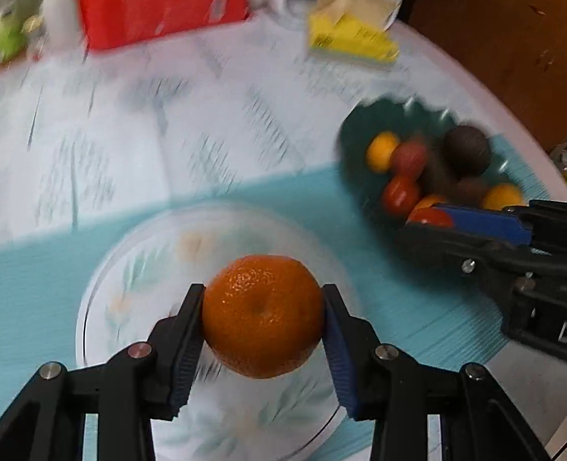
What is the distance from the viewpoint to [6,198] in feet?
0.700

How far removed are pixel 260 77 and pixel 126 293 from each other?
30.1 centimetres

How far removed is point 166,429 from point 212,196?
18.2 cm

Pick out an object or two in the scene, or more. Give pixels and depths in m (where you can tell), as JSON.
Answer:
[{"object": "clear glass plate", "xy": [140, 297]}, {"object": "yellow packet", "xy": [354, 38], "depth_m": 0.369}]

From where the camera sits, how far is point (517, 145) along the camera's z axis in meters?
0.392

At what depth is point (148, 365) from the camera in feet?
0.233

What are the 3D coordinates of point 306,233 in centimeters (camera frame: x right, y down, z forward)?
(1.9, 0.2, 24.6)

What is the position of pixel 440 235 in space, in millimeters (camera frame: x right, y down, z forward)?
(67, 3, 120)

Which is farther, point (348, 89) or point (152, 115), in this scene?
point (348, 89)

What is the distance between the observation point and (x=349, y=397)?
7.3cm

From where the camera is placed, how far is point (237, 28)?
43.6cm

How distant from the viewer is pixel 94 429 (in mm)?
143

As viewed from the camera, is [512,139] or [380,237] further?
[512,139]

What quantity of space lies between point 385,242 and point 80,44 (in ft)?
1.847

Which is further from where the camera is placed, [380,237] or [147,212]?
[380,237]

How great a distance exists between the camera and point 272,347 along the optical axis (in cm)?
9.4

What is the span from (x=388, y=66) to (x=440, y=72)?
0.148m

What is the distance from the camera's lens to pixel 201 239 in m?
0.230
